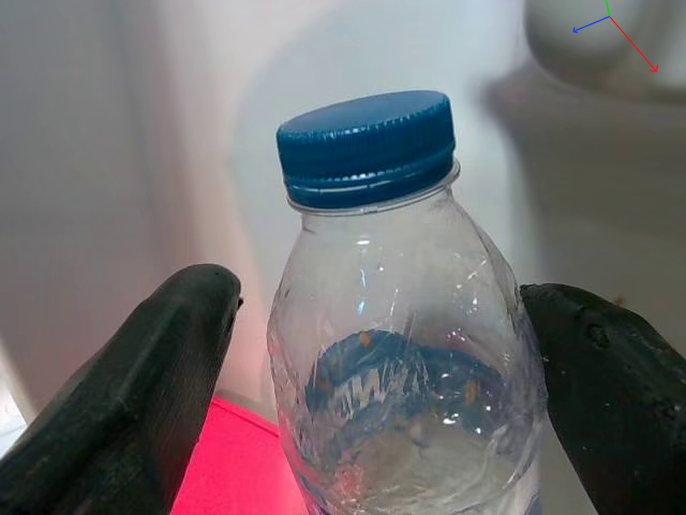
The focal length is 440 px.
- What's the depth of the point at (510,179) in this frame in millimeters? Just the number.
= 112
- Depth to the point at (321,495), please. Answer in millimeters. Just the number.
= 88
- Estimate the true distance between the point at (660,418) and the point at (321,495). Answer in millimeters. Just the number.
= 62
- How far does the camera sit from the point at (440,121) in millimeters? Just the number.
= 64
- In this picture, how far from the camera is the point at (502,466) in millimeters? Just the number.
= 78
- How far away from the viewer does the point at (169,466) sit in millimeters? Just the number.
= 68
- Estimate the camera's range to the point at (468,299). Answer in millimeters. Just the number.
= 78
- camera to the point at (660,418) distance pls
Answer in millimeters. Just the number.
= 60
